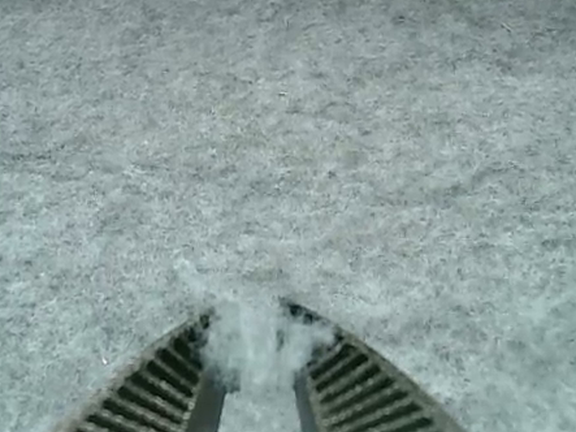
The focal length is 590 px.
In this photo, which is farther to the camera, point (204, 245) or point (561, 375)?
point (204, 245)

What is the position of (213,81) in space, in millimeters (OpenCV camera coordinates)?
(-31, -56, 245)

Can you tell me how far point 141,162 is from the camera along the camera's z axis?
227 mm

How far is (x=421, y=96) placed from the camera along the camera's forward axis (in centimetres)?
23.3

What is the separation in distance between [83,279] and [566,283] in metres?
0.161

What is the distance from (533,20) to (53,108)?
8.01 inches

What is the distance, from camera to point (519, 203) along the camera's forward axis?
20.6cm

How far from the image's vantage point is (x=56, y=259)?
20.8cm

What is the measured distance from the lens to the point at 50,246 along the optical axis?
0.211 metres

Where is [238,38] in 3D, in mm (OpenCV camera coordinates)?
(-22, -77, 257)

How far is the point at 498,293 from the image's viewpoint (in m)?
0.190

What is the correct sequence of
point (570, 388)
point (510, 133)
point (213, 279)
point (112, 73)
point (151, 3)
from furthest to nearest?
1. point (151, 3)
2. point (112, 73)
3. point (510, 133)
4. point (213, 279)
5. point (570, 388)

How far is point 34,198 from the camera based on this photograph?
0.222 meters

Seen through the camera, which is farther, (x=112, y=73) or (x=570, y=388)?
(x=112, y=73)

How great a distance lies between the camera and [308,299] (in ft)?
0.633

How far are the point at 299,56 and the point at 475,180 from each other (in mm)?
90

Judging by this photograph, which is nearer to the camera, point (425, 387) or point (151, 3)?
point (425, 387)

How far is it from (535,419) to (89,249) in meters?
0.154

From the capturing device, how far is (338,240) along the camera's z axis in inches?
8.00

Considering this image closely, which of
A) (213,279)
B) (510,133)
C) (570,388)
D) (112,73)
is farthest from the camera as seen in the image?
(112,73)

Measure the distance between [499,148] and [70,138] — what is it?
0.166 metres

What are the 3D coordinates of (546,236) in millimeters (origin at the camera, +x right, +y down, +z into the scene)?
(87, 7, 200)

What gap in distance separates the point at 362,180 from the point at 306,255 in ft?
0.121
